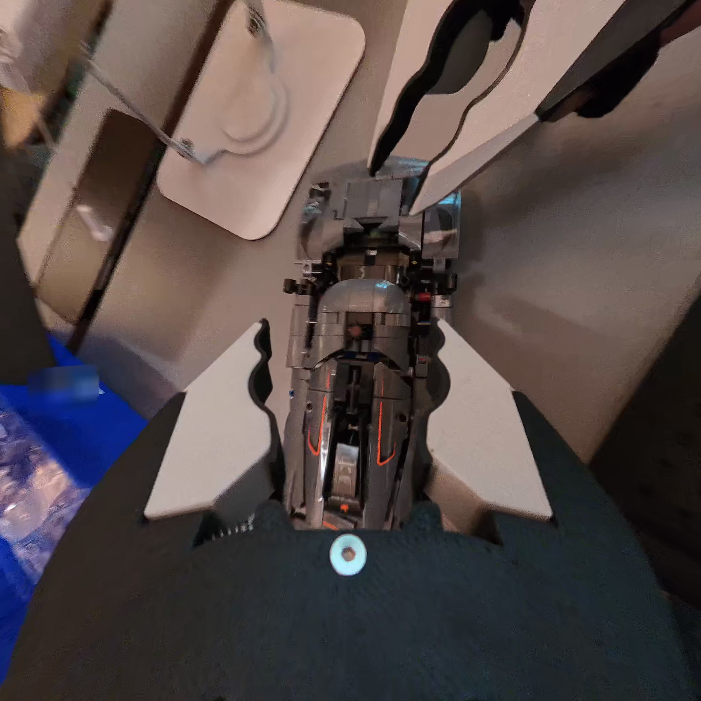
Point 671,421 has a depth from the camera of 189 mm.
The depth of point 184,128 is 322 mm.
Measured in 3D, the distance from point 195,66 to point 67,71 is 232 mm.
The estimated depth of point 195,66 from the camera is 328 mm.
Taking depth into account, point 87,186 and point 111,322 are 178 mm apart.
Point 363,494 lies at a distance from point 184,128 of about 408 mm.
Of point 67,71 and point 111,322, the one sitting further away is point 111,322.
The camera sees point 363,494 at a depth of 187 mm.
